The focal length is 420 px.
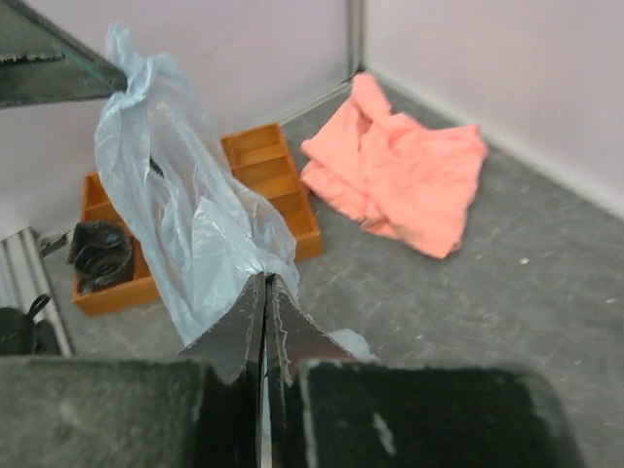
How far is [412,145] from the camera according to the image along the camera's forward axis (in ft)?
2.20

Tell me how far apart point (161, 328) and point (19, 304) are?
23.9 centimetres

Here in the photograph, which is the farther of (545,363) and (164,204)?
(545,363)

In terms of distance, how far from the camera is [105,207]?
2.087 ft

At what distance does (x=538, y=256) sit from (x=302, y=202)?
319 millimetres

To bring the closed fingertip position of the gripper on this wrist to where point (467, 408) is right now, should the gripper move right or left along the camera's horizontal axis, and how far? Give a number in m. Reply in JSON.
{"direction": "right", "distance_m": 0.028}

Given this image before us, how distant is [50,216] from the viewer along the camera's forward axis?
70.1cm

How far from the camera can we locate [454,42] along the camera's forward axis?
70.3 centimetres

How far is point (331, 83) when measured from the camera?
91.6 cm

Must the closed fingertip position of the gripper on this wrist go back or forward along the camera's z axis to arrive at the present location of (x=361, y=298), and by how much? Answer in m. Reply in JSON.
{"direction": "forward", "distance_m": 0.407}

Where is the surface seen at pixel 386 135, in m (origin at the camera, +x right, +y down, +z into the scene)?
(0.119, -0.161, 0.699)

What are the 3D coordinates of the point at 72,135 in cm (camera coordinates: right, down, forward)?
(-38.4, -15.9, 64.0)

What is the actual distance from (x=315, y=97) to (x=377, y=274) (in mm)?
440

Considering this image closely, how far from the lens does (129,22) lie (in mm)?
593

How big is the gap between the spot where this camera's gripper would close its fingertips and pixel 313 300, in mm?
419

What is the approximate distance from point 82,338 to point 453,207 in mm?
541

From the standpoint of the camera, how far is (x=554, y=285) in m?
0.55

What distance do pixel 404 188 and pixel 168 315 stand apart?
0.38 m

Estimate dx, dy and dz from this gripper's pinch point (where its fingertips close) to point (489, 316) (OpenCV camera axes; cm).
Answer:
(22.9, 8.2, 38.1)

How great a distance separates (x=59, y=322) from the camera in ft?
1.85

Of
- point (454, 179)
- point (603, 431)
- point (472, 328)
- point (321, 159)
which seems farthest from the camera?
point (321, 159)

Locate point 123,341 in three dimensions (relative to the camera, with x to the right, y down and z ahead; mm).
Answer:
(-253, 144, 540)

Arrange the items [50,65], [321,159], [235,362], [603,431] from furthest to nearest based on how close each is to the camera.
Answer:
1. [321,159]
2. [603,431]
3. [50,65]
4. [235,362]

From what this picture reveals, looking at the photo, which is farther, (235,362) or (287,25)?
(287,25)

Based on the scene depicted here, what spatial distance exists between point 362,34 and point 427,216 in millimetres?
467

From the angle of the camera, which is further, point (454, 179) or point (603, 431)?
point (454, 179)

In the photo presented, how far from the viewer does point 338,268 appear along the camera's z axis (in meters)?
0.59
